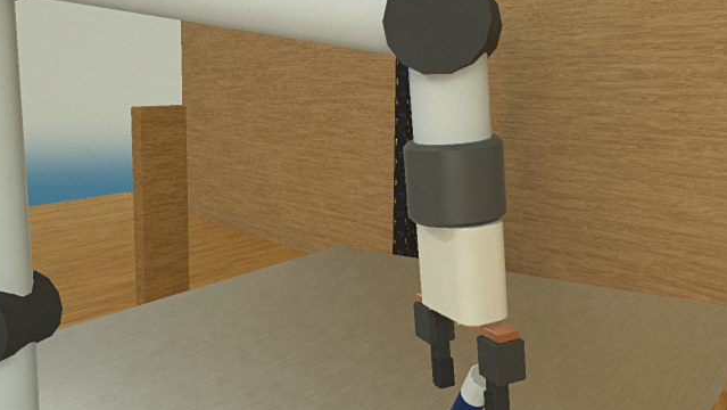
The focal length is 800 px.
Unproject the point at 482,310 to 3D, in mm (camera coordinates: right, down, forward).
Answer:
(71, 63, 486)

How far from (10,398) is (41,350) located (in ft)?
1.462

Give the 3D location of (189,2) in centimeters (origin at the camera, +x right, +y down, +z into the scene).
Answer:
(-11.2, -13.1, 50.8)

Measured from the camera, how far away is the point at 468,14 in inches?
17.59

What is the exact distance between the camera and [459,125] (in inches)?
18.60

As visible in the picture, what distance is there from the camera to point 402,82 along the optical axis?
2742 mm

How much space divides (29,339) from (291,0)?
13.31 inches

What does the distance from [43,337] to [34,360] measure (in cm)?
1.9

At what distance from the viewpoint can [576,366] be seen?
101.6cm

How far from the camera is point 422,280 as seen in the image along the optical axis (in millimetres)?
527

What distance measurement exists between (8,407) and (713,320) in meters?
0.996

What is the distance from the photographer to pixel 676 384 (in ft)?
3.167

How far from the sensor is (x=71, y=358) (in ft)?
3.283

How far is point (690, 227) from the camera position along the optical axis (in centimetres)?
268.1

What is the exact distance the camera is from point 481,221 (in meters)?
0.479

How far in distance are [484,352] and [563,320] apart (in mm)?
754

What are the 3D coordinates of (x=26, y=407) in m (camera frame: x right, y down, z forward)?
(-0.264, 0.159, 0.618)
